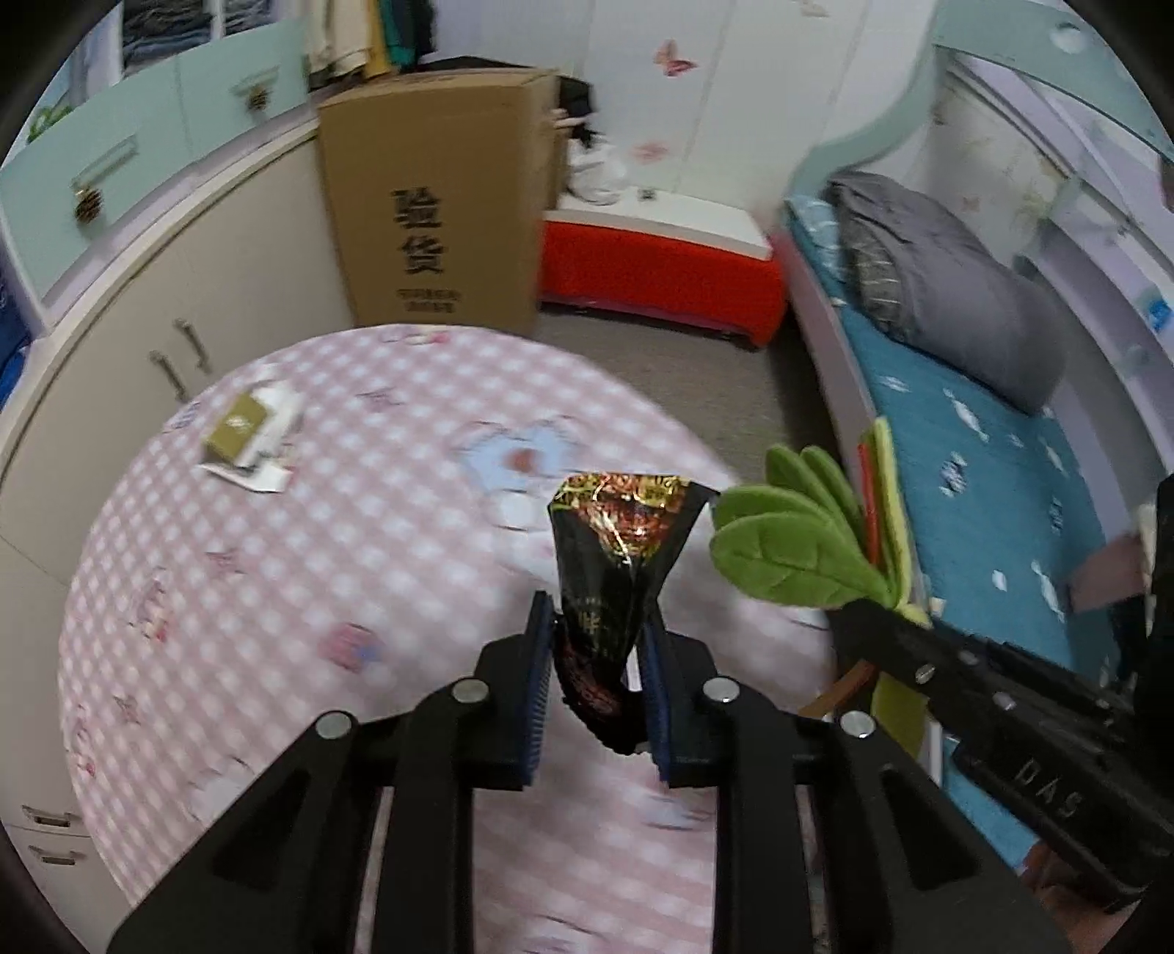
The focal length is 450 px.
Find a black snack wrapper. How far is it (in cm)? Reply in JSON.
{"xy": [621, 528], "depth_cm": 11.8}
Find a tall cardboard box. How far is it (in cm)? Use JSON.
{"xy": [434, 164], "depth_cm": 65.7}
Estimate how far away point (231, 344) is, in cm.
57.9
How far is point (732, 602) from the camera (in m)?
0.247
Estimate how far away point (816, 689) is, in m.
0.223
